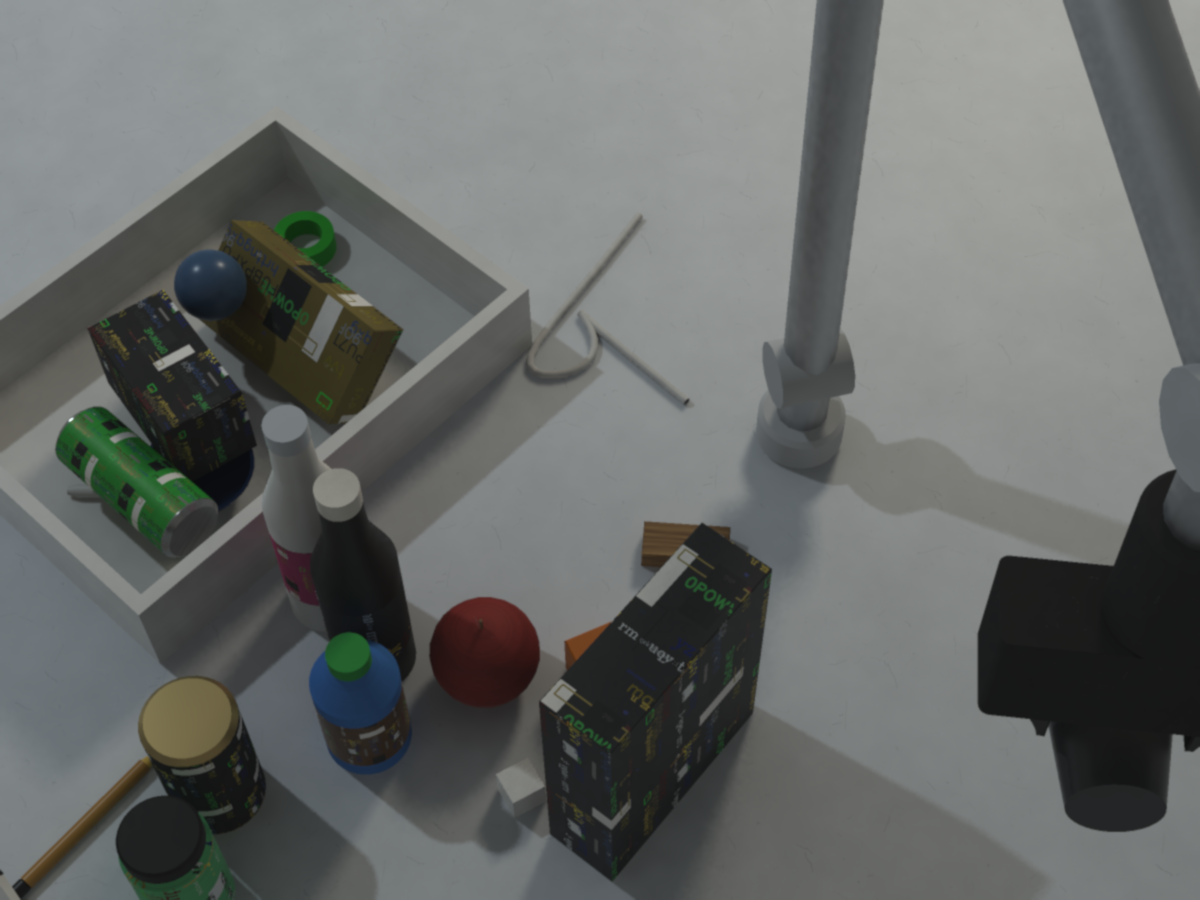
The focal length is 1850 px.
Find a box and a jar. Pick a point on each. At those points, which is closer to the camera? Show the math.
Box: at (173, 386), depth ≈ 139.5 cm
Jar: at (172, 853), depth ≈ 117.4 cm
Compare the depths: 117.4 < 139.5
Closer to the camera: jar
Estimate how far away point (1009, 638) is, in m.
0.859
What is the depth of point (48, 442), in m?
1.485
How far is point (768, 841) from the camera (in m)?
1.294
